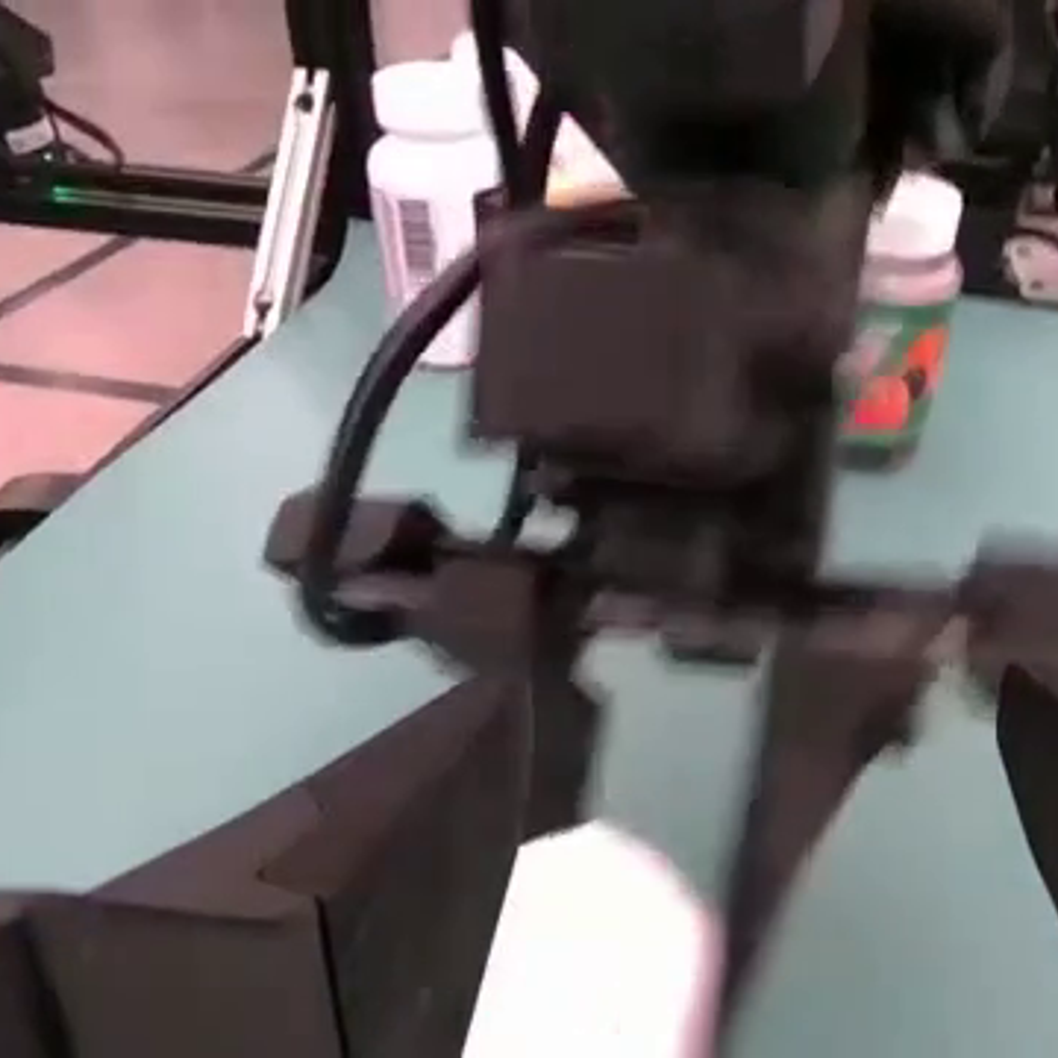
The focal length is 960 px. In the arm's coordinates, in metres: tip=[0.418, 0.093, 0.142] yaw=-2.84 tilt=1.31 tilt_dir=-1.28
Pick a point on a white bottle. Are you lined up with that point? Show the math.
White bottle: at (436, 157)
Spot straight below the gripper: (731, 935)
Offset right in the image ≈ -0.113 m
Offset up in the image ≈ 0.359 m
Image right, in the arm's axes = (cos(yaw), sin(yaw)) = (cos(-2.84), sin(-2.84)) = (-0.955, -0.297)
Image up, in the arm's axes = (-sin(yaw), cos(yaw)) = (0.297, -0.955)
Move = offset right × image right + offset up × image up = -0.113 × (-0.955, -0.297) + 0.359 × (0.297, -0.955) = (0.215, -0.309) m
Target = tip + move = (0.418, 0.093) + (0.215, -0.309) = (0.633, -0.216) m
Length of the move = √(0.215² + (-0.309)²) = 0.376 m
Lined up (within 0.02 m)? 0.376 ≥ 0.02, so no
